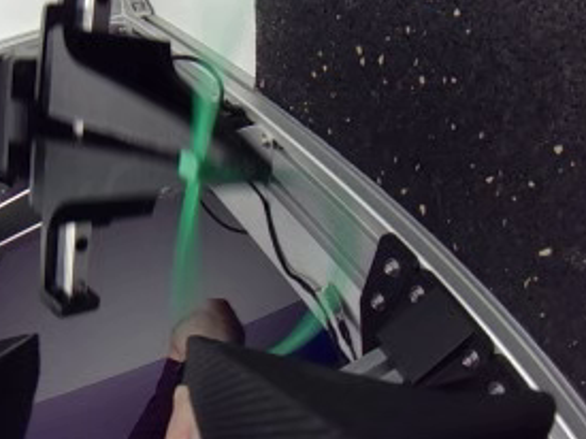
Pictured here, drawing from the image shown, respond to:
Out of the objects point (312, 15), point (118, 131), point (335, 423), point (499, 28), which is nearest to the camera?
point (335, 423)

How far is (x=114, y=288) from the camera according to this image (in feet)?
4.701

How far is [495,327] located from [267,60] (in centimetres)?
31.2

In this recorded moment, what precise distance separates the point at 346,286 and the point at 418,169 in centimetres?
18.3

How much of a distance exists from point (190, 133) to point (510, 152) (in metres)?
0.214

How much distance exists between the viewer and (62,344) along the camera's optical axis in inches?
50.93

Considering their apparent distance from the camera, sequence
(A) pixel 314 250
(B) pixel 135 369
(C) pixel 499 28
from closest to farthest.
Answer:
(C) pixel 499 28
(A) pixel 314 250
(B) pixel 135 369

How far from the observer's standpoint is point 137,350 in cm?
135.9

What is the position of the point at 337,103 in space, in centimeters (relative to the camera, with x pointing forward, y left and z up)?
(39.3, -4.0, 9.3)

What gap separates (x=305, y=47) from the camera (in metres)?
0.397

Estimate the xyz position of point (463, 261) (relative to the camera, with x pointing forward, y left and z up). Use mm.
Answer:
(329, -123, -28)

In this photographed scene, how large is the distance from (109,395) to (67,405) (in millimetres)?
134

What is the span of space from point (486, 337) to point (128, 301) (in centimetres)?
131.2

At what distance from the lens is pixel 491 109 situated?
0.880 ft

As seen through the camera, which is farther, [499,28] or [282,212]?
[282,212]

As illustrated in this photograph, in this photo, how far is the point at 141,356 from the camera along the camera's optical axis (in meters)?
1.355

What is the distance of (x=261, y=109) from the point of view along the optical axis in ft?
1.520

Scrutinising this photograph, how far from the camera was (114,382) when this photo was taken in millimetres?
1323

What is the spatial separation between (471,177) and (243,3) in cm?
31.0

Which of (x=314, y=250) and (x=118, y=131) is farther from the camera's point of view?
(x=314, y=250)

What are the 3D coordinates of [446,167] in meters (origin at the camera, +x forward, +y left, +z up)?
(0.316, -0.106, 0.034)

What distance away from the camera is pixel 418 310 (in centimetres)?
30.9

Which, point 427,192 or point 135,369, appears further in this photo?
point 135,369
